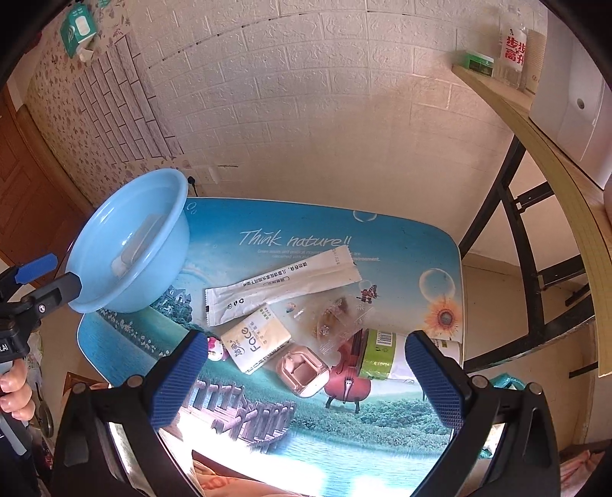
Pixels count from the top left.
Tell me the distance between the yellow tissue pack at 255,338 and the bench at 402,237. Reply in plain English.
Approximately 22.3 cm.
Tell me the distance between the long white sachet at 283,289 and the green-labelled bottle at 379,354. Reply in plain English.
Approximately 12.5 cm.
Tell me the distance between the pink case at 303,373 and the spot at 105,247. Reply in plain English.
Approximately 39.7 cm.
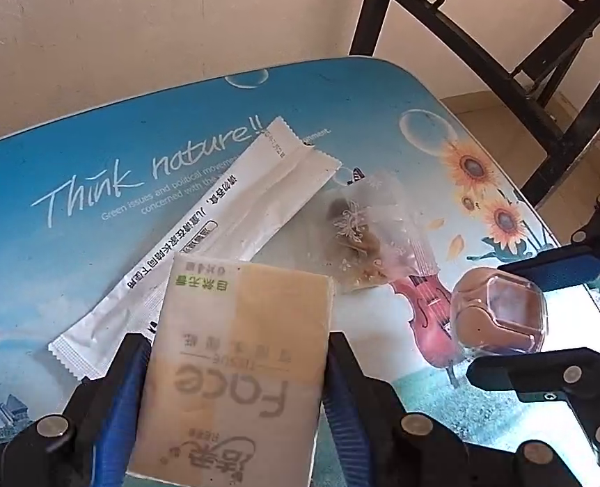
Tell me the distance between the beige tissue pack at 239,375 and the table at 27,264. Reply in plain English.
Approximately 16.0 cm.
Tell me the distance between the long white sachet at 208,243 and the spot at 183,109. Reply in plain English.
Approximately 11.9 cm.
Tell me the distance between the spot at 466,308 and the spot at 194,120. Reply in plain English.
Approximately 20.5 cm.
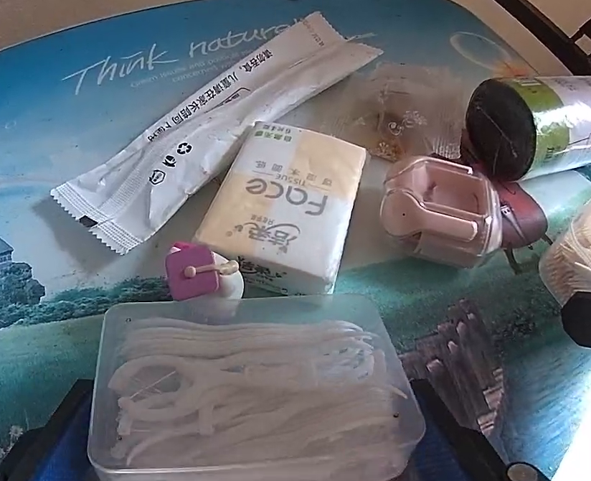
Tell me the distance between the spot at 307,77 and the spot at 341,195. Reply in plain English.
Approximately 8.2 cm.
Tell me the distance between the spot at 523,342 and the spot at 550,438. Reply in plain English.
Approximately 3.8 cm.
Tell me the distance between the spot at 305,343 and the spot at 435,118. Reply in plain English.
Approximately 12.5 cm.
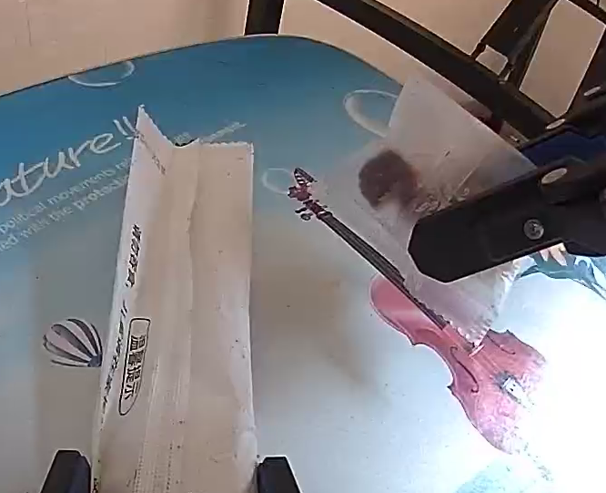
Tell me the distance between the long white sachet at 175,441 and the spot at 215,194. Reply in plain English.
Approximately 8.6 cm.
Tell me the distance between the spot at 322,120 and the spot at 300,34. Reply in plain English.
Approximately 64.9 cm.
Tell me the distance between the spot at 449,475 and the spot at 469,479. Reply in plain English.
Approximately 0.6 cm.
